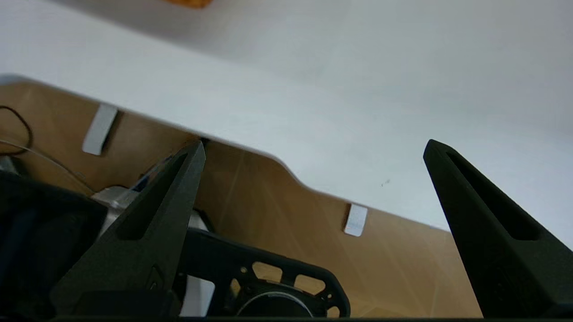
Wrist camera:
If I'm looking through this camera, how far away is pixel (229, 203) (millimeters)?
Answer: Approx. 1167 mm.
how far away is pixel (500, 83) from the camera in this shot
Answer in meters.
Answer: Approx. 0.387 m.
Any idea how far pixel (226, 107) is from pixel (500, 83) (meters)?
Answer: Approx. 0.365 m.
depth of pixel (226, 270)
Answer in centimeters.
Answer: Approx. 30.7 cm.
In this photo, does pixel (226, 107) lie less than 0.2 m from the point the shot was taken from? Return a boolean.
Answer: False
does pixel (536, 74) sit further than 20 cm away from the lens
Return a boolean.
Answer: True
